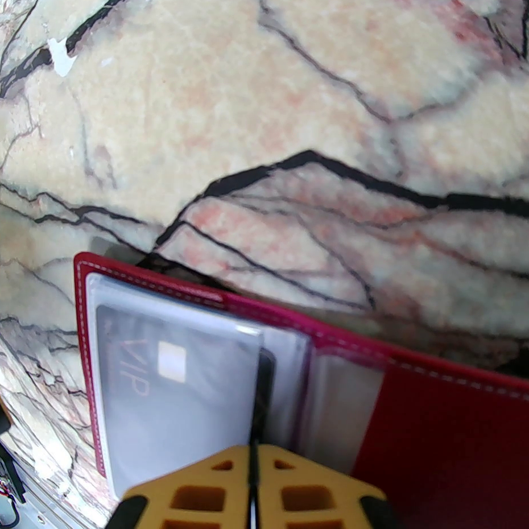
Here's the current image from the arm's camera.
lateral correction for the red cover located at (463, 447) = right
